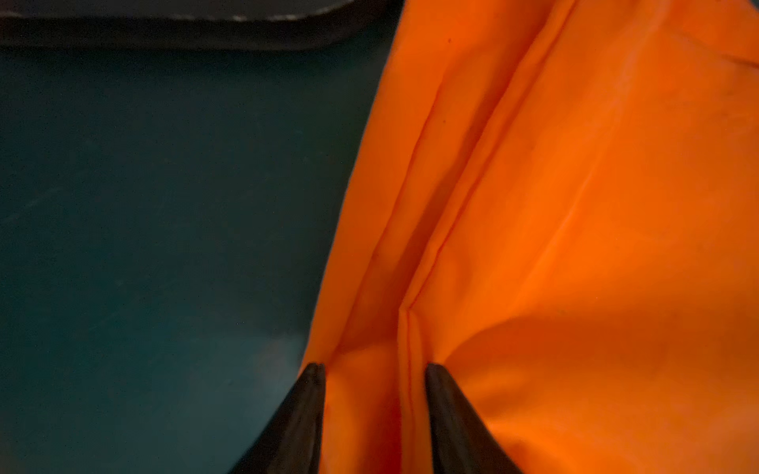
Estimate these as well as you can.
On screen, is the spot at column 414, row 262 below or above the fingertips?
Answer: above
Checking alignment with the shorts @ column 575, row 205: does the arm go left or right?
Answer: right
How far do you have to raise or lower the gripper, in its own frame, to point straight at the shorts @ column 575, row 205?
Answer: up: 5.3cm
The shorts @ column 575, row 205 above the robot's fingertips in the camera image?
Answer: yes
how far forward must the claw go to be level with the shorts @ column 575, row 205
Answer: 2.5cm
